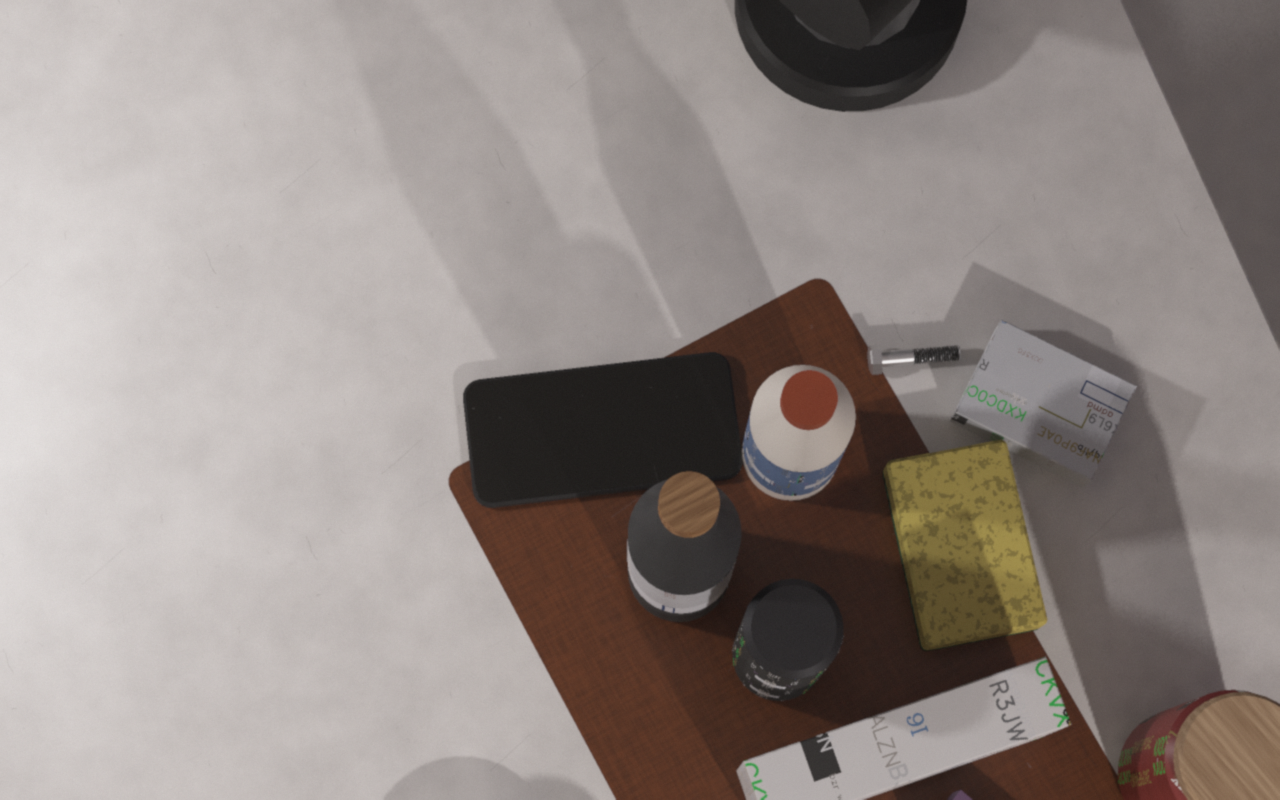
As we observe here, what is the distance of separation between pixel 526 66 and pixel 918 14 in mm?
241

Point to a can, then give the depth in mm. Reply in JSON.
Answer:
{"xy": [787, 639], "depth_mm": 1199}

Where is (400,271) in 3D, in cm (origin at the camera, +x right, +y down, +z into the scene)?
(-14.4, -7.7, 138.1)

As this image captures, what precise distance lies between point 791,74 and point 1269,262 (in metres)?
1.12

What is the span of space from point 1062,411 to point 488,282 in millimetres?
349

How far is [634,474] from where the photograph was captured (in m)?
1.34

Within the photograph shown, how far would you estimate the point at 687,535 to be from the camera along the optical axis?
3.684ft

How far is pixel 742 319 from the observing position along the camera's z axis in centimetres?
137.5

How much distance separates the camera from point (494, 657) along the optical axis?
1330 millimetres

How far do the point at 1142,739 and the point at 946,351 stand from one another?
0.26 meters

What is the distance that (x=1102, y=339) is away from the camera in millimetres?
1373

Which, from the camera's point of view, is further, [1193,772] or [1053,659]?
[1053,659]

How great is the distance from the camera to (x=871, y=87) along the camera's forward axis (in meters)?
1.37

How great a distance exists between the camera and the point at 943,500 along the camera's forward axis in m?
1.32

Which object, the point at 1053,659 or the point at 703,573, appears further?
the point at 1053,659

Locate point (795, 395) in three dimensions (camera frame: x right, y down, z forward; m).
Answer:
(0.082, -0.002, 1.212)

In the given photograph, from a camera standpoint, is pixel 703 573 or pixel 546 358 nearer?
pixel 703 573

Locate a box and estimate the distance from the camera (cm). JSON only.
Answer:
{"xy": [1043, 403], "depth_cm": 133.8}

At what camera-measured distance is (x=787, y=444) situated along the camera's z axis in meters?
1.24
